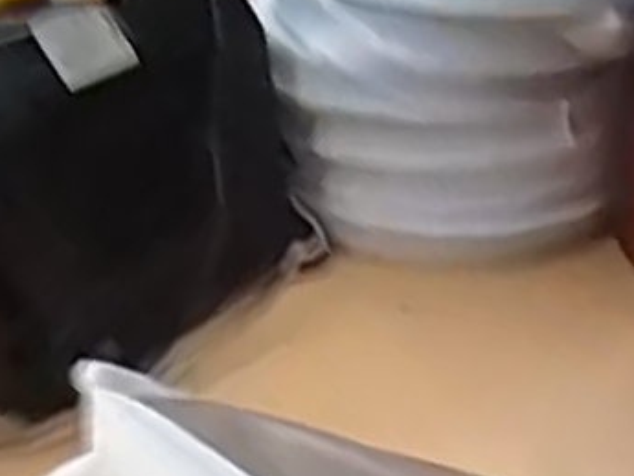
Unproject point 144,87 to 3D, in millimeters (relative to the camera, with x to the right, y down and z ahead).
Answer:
(-75, -66, 563)

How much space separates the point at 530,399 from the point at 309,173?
0.159 metres

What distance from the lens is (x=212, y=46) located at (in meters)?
0.589

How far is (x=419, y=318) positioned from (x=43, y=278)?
18.8cm

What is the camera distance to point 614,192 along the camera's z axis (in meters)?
0.673

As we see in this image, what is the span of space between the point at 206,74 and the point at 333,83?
0.219 ft

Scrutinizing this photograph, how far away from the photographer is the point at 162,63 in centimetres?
56.9

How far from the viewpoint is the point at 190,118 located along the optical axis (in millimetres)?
578

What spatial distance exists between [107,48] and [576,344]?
0.258 meters

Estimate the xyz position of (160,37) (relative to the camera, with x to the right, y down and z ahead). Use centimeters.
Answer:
(-6.8, -8.9, 57.0)

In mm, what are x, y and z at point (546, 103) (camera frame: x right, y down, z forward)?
(115, -67, 625)

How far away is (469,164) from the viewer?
636 millimetres

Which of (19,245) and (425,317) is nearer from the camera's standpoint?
(19,245)

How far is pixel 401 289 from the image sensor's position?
0.641m

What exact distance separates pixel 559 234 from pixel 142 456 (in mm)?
310

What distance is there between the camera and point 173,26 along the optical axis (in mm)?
576

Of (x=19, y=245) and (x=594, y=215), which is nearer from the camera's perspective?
(x=19, y=245)

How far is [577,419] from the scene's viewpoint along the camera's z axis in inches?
23.20

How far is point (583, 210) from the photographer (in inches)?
25.01

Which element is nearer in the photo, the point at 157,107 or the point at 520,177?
the point at 157,107

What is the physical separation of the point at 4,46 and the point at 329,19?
165 millimetres
